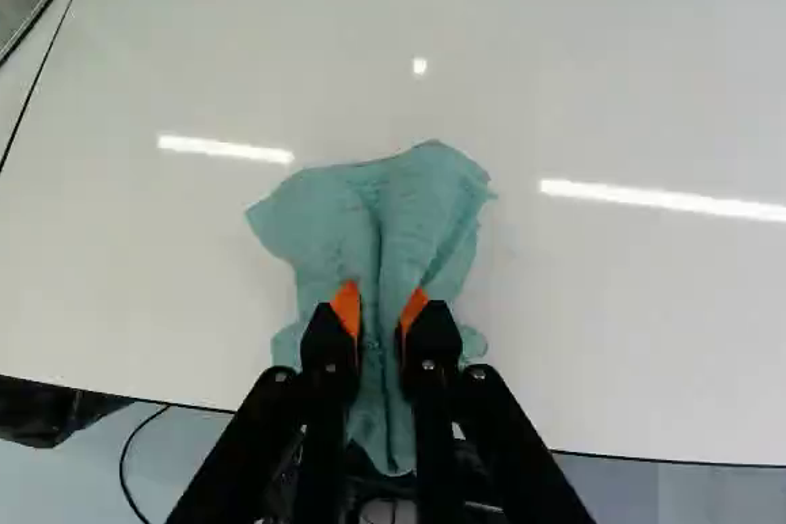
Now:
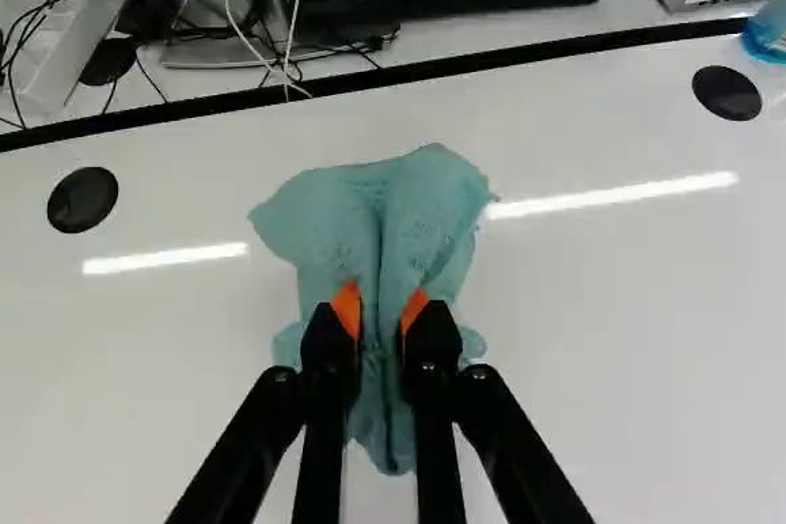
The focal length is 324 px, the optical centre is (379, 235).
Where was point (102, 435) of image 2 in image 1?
[263, 122]
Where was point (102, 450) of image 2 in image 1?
[262, 134]
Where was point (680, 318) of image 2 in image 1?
out of view
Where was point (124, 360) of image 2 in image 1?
[291, 64]
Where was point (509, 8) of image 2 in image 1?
out of view
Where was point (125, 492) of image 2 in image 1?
[284, 174]
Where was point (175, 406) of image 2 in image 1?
[344, 114]
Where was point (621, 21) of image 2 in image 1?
out of view
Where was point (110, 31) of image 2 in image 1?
out of view
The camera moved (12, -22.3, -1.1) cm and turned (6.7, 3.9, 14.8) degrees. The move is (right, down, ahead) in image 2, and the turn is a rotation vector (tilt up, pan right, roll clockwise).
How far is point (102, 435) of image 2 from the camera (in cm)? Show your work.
In image 1: (263, 122)
Lens distortion: small
With the camera's turn undone = (263, 122) rotated by (-6.7, -3.9, -14.8) degrees = (221, 196)
Shift in y = 196 - 435 = -239 px
Pixels from centre = 196 - 235 = -39 px
Depth = (focal length · move down - pixels from centre · move ahead) / shift = (324 · (-22.3) - (-39) · (-1.1)) / (-239) = (-7225.2 - 42.9) / (-239) = -7268.1 / (-239) = 30.4 cm
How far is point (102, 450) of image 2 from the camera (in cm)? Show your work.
In image 1: (262, 134)
Lens distortion: small
With the camera's turn undone = (262, 134) rotated by (-6.7, -3.9, -14.8) degrees = (222, 207)
Shift in y = 207 - 450 = -243 px
Pixels from centre = 207 - 235 = -28 px
Depth = (focal length · move down - pixels from centre · move ahead) / shift = (324 · (-22.3) - (-28) · (-1.1)) / (-243) = (-7225.2 - 30.8) / (-243) = -7256 / (-243) = 29.9 cm
